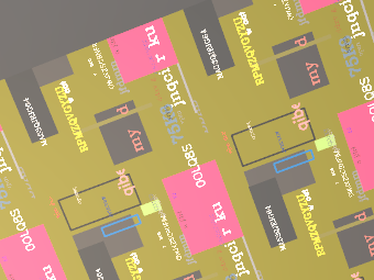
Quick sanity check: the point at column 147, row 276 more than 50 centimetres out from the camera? Nope
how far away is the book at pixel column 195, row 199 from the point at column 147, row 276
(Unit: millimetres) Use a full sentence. The vector from the point at column 147, row 276 to the book at pixel column 195, row 199 has a length of 38 millimetres.
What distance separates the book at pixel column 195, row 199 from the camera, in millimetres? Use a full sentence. The distance between the lens and the book at pixel column 195, row 199 is 199 millimetres.
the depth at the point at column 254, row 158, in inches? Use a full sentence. The estimated depth of the point at column 254, row 158 from the camera is 7.8 inches.
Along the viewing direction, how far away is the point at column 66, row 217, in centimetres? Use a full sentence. In camera coordinates, the point at column 66, row 217 has a depth of 19.9 centimetres.
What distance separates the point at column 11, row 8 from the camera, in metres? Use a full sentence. From the lens, the point at column 11, row 8 is about 0.222 metres away.
